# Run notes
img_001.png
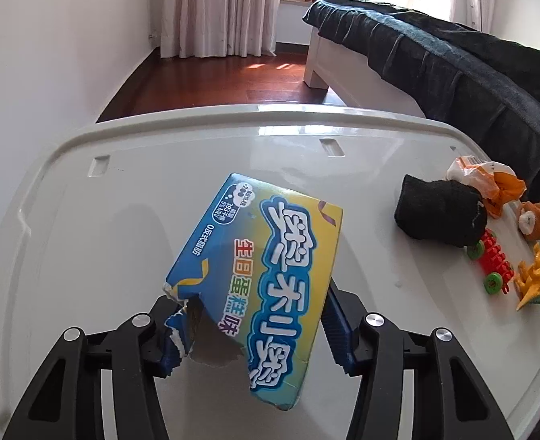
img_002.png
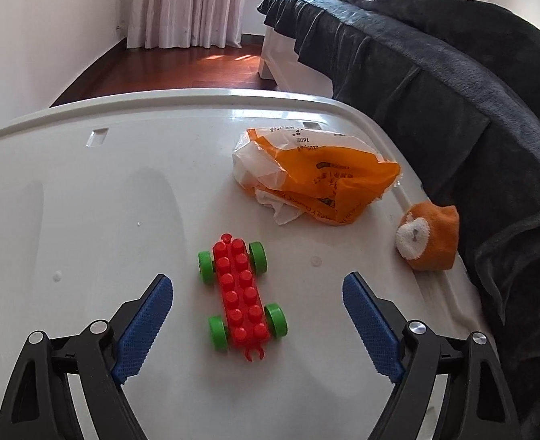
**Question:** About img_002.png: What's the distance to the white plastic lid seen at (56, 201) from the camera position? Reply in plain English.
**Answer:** The z-distance from the camera to the white plastic lid seen at (56, 201) is 5.6 inches.

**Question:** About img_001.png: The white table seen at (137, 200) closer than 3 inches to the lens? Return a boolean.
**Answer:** False

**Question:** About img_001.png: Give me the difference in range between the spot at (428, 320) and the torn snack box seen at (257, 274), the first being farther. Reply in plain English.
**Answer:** Subtracting the depth of the torn snack box seen at (257, 274) from that of the spot at (428, 320) gives 2.2 inches.

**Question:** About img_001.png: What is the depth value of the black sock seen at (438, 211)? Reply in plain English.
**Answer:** The depth at the black sock seen at (438, 211) is 6.2 inches.

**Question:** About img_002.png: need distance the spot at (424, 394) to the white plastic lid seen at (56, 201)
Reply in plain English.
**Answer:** The distance separating the spot at (424, 394) and the white plastic lid seen at (56, 201) is roughly 9.5 inches.

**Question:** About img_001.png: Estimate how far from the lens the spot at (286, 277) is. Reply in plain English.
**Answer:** The range from the camera to the spot at (286, 277) is 3.2 inches.

